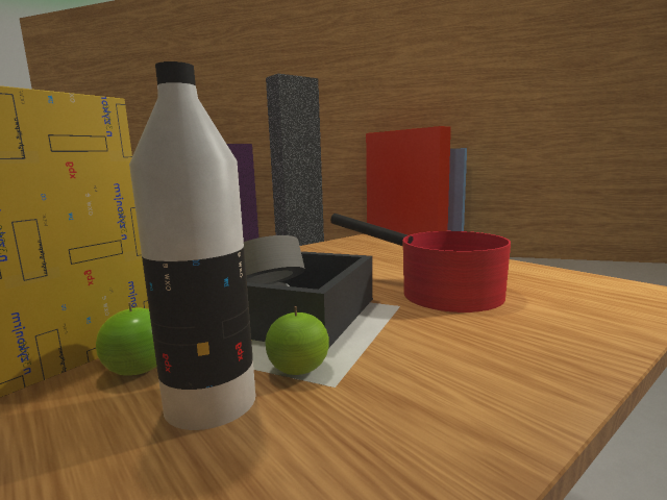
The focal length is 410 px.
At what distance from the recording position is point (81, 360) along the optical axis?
1.593 feet

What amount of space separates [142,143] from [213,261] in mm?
109

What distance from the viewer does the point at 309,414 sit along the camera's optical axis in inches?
14.96

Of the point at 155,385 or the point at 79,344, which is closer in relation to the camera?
the point at 155,385

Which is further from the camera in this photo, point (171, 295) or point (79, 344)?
point (79, 344)

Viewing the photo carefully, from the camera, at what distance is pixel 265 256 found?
22.49 inches

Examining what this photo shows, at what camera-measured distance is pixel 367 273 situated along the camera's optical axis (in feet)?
2.116

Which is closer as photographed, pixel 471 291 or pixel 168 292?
pixel 168 292

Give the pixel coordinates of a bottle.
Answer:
(193, 257)

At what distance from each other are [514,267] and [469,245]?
173 millimetres

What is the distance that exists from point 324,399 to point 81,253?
0.326 meters

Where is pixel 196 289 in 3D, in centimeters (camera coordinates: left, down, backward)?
(11.3, 3.2, -33.5)

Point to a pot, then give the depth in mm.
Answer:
(446, 269), 604 mm

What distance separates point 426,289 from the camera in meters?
0.630

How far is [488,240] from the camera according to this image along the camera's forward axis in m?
0.714

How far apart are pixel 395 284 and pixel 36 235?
1.785 ft

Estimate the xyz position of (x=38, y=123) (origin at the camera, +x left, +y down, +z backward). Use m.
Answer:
(0.309, -0.132, -0.426)

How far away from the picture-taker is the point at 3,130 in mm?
402

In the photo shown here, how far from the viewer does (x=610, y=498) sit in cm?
104.0
